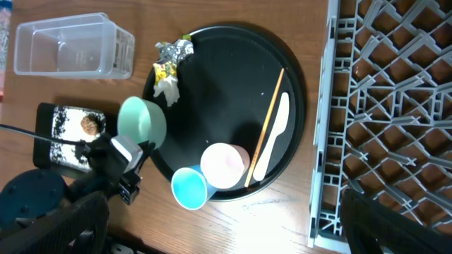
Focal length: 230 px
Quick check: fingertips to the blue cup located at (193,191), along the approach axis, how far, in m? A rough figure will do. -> 0.26 metres from the fingertips.
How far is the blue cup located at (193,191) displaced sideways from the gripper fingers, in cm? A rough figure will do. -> 6 centimetres to the left or so.
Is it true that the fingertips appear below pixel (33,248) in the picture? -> No.
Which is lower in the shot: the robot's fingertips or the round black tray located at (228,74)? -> The robot's fingertips are lower in the shot.
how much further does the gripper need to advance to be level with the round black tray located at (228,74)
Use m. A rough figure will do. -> The round black tray located at (228,74): 0.41 metres.
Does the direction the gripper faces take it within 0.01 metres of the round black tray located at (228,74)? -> no
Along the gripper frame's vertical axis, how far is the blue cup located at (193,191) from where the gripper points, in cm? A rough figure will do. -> The gripper should go 21 centimetres down.
